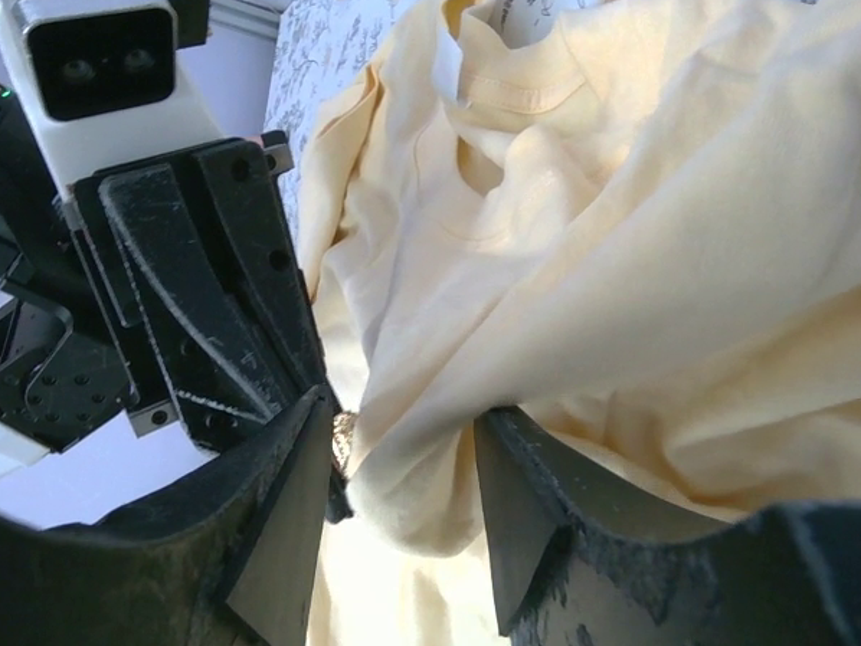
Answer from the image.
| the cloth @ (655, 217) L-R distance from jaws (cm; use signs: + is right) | 5 |
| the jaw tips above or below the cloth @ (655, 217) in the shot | below |
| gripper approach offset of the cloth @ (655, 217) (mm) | 20 |
